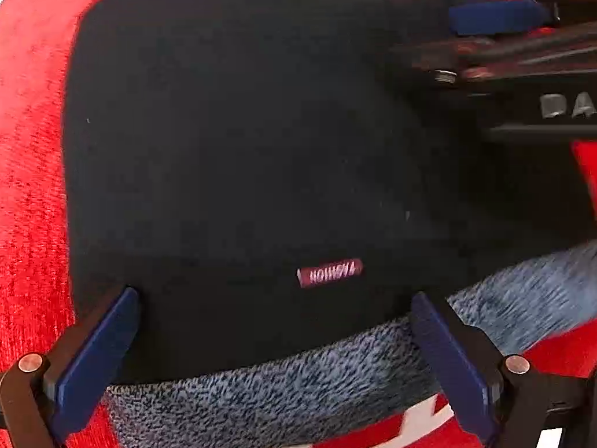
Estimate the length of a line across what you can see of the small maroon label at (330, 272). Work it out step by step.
True span ≈ 2.6 cm
Opposite edges: (298, 279), (363, 266)
Span in the image = √((363 - 298)² + (279 - 266)²) = 66 px
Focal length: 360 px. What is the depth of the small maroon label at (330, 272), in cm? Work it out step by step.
Depth = focal length × true span / span in the image = 360 × 2.6 / 66 = 14.2 cm
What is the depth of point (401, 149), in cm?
14.9
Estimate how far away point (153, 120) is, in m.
0.15
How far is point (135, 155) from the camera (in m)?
0.14
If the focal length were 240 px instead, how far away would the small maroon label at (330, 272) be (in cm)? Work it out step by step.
Depth = focal length × true span / span in the image = 240 × 2.6 / 66 = 9.5 cm
